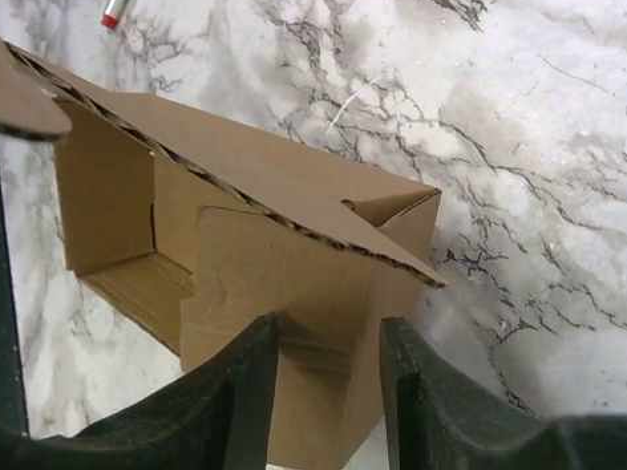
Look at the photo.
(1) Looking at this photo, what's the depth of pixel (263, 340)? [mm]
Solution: 124 mm
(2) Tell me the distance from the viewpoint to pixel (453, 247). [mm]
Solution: 216 mm
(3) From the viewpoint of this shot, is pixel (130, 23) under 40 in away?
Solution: yes
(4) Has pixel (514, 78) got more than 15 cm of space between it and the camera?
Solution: yes
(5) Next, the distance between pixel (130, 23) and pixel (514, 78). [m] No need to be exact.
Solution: 0.32 m
